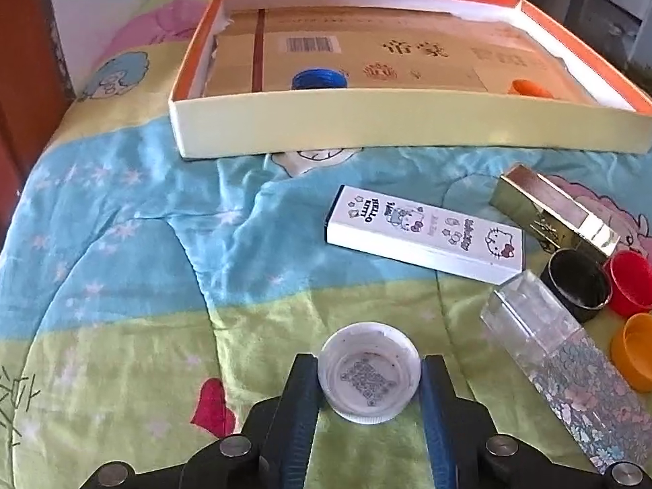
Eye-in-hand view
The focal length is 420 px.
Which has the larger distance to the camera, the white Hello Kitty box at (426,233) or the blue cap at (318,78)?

blue cap

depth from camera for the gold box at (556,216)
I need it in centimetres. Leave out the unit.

16.3

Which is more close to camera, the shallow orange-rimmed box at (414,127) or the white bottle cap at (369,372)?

white bottle cap

